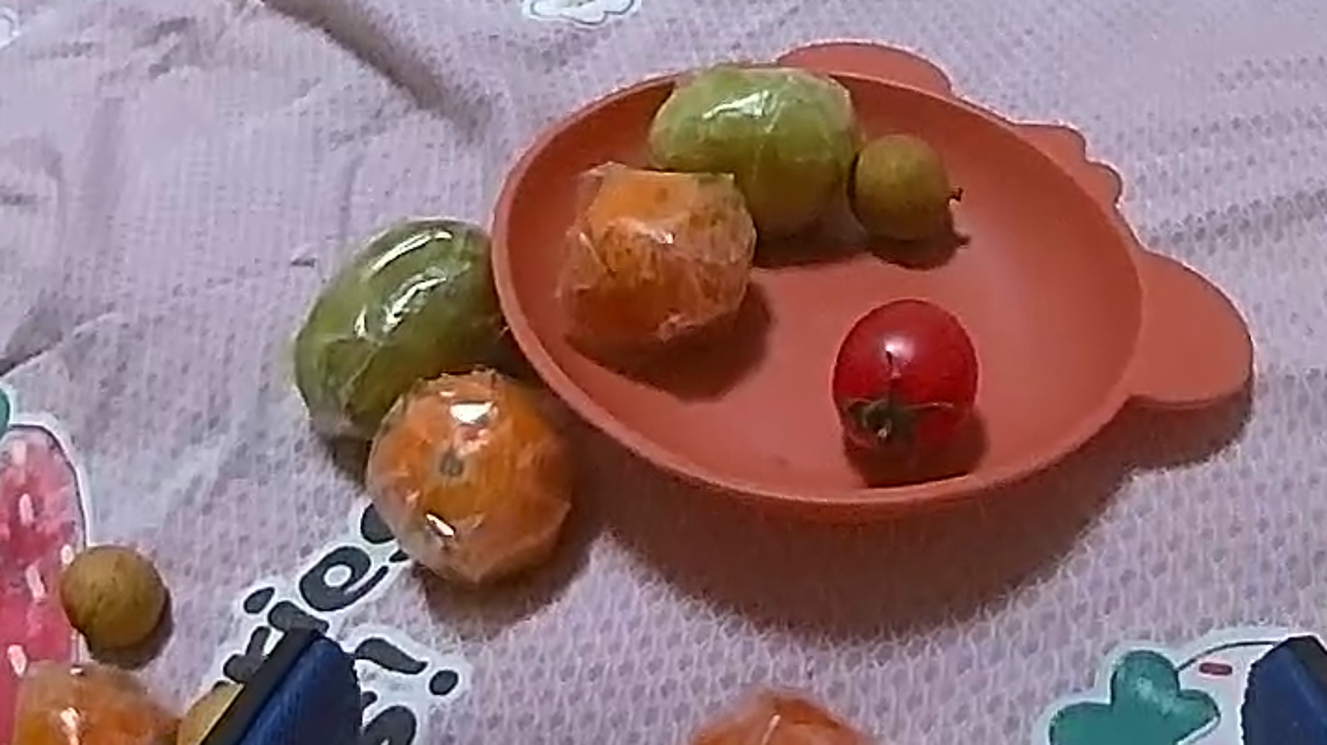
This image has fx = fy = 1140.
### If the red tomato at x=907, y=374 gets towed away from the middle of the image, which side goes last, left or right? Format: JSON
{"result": "left"}

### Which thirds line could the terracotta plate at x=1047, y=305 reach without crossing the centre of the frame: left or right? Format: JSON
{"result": "right"}

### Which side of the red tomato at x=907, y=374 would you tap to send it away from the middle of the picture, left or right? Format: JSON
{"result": "left"}

